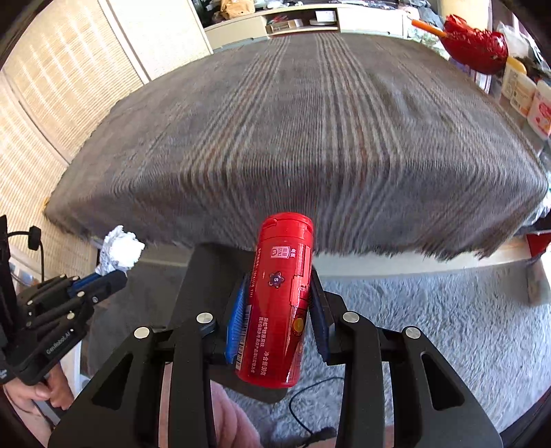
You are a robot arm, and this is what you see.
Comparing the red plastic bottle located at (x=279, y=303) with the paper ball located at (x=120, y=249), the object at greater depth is the paper ball.
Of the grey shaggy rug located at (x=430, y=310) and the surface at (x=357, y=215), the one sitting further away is the grey shaggy rug located at (x=430, y=310).
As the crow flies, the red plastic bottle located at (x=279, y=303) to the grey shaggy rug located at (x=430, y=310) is 48.6 centimeters.
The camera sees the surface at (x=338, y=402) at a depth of 32.8 centimeters.
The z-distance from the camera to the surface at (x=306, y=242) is 11.1 centimeters.
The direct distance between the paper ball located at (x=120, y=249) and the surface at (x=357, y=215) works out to 20.8 centimeters.
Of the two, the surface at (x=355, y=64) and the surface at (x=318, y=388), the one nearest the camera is the surface at (x=355, y=64).
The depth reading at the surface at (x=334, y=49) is 27.3 centimeters.
